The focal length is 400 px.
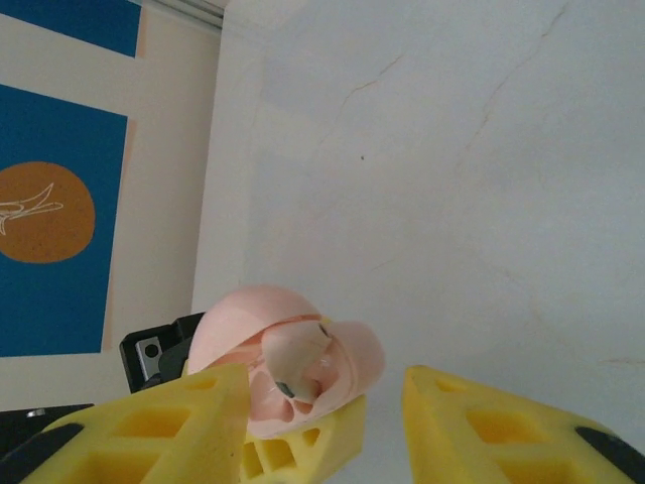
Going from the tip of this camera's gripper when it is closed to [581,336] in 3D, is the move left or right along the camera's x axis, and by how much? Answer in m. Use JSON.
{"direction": "right", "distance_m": 0.124}

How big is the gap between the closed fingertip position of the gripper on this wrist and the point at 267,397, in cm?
2.2

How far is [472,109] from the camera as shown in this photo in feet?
0.831

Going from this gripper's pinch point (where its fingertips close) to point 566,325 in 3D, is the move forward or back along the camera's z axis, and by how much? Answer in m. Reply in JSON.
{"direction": "forward", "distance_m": 0.100}

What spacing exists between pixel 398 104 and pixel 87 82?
591 millimetres

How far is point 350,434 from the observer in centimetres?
12.6

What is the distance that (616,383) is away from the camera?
0.572 ft

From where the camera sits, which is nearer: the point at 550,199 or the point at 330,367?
the point at 330,367

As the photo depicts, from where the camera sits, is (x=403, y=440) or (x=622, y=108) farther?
(x=403, y=440)

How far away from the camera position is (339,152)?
1.214 feet

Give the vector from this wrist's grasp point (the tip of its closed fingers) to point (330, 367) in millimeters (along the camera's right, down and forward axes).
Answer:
(1, -1, 10)

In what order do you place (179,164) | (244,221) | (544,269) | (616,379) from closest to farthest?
(616,379) → (544,269) → (244,221) → (179,164)

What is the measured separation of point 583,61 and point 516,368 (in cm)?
16.4

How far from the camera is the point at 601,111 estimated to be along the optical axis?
7.53 inches

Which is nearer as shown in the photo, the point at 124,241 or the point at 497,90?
the point at 497,90

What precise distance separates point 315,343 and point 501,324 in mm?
161

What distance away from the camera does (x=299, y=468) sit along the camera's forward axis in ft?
0.405

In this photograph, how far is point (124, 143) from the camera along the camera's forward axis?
2.259ft

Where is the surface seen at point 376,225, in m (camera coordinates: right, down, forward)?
(0.046, -0.012, 0.316)

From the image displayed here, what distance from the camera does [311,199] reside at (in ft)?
1.313

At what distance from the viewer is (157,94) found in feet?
2.364

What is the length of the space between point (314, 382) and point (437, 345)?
174mm

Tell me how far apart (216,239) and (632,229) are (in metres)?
0.535

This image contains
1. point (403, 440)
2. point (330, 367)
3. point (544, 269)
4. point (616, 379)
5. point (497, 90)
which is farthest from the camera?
point (403, 440)

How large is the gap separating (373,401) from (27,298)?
58.3 centimetres

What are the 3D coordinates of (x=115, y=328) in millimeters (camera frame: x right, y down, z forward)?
(-351, 151, 675)

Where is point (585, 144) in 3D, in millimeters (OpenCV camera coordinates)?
(133, -48, 196)
